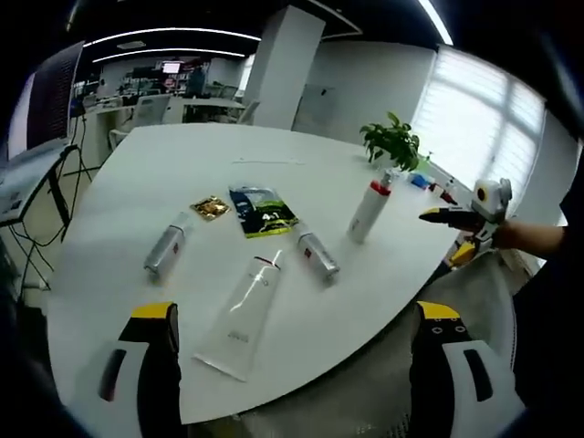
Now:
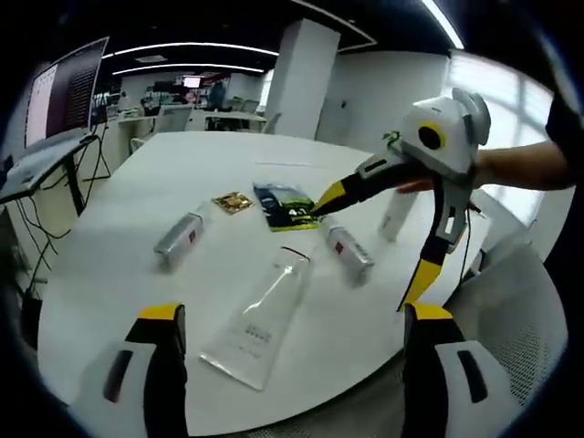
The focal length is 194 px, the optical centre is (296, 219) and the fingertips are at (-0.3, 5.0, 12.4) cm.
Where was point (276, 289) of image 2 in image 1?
[251, 297]
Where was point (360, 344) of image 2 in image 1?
[327, 340]
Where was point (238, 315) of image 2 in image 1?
[221, 319]
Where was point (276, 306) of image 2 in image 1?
[251, 311]
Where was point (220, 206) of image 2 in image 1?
[198, 213]
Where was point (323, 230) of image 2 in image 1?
[294, 235]
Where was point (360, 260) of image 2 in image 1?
[326, 267]
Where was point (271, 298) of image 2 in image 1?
[247, 305]
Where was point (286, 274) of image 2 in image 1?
[258, 282]
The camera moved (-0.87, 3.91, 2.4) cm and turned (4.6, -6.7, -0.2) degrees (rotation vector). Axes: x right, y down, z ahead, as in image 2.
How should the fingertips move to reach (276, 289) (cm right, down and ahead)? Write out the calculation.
Same point in image 1: (251, 297)
Lens distortion: too large to triangulate
Estimated depth ≈ 18.7 cm
Right of the camera ≈ -2.0 cm
Down from the camera ≈ 7.1 cm
From the fingertips = (right, down, depth) - fingertips = (-2.0, 7.1, 18.7) - (-0.3, 5.0, 12.4) = (-1.7, 2.1, 6.3) cm
Between the fingers? no
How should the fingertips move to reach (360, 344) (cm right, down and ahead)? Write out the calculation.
Same point in image 1: (327, 340)
Lens distortion: noticeable, but triangulation still works here
Corrected for the turn = (327, 340) rotated by (-4.6, 6.7, 0.2) degrees = (353, 367)
Disparity in y = 367 - 344 = 23 px
Pixels from centre = 367 - 219 = 148 px
Depth = (focal length * move down - pixels from centre * move ahead) / disparity = (194 * 3.91 - 148 * 2.4) / 23 = (758.54 - 355.2) / 23 = 403.34 / 23 = 17.5 cm
Right of the camera ≈ 7.3 cm
Down from the camera ≈ 13.9 cm
From the fingertips = (right, down, depth) - fingertips = (7.3, 13.9, 17.5) - (-0.3, 5.0, 12.4) = (7.6, 8.9, 5.1) cm
Between the fingers? no
